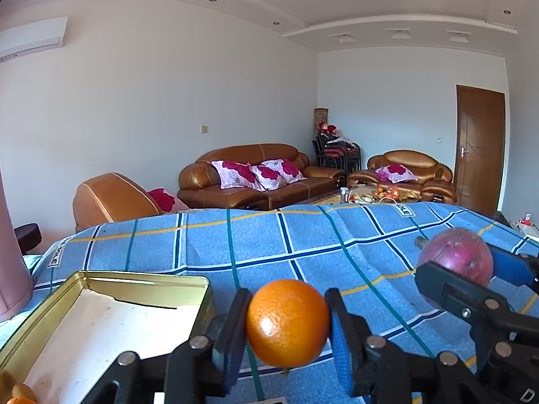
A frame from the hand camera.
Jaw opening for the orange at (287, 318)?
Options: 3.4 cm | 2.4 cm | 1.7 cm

3.4 cm

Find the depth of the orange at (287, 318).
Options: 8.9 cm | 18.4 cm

8.9 cm

